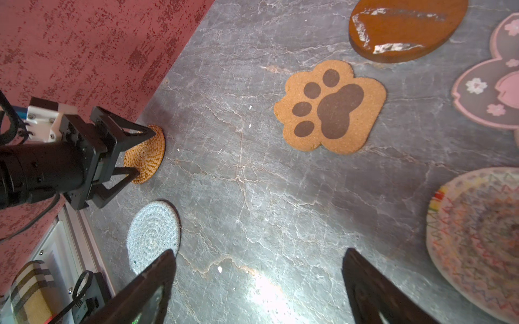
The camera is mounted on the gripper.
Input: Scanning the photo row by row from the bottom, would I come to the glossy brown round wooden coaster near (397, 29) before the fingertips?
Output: No.
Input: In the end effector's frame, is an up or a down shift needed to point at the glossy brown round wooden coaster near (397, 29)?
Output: For pointing at the glossy brown round wooden coaster near (397, 29), the required vertical shift in the end effector's frame is up.
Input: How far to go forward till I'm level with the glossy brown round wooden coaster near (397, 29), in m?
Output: The forward offset of the glossy brown round wooden coaster near (397, 29) from the gripper's fingertips along the gripper's axis is 0.182 m.
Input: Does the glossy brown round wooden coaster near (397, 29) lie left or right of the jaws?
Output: Horizontally, the glossy brown round wooden coaster near (397, 29) is offset from the gripper to the right.
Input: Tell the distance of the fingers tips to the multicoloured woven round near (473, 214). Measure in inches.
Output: The separation between the fingertips and the multicoloured woven round near (473, 214) measures 7.3 in.
